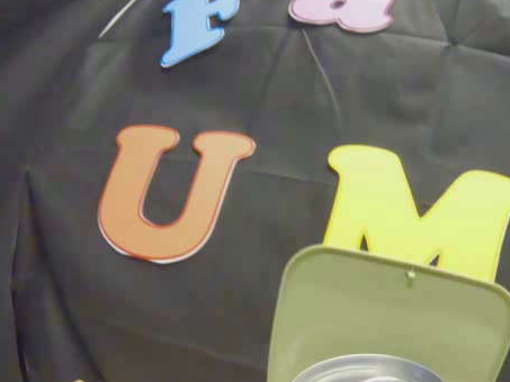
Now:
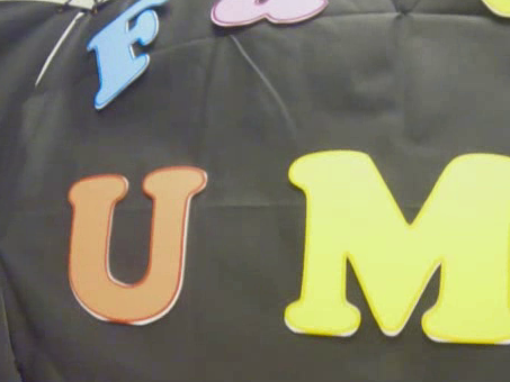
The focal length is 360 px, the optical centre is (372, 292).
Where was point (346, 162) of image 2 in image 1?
[378, 157]
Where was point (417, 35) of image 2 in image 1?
[459, 65]
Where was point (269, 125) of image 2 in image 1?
[320, 114]
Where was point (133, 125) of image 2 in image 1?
[195, 87]
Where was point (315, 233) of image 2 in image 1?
[341, 210]
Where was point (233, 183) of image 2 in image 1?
[277, 156]
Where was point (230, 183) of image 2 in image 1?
[274, 155]
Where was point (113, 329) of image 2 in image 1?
[130, 263]
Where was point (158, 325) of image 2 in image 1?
[176, 266]
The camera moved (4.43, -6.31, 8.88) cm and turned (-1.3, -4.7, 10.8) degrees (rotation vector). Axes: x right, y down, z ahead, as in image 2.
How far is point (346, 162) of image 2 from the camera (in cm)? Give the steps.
Same point in image 1: (378, 157)
Lens distortion: too large to triangulate
Depth ≈ 47.7 cm
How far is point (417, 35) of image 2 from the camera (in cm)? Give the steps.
Same point in image 1: (459, 65)
Lens distortion: too large to triangulate
Depth ≈ 41.7 cm
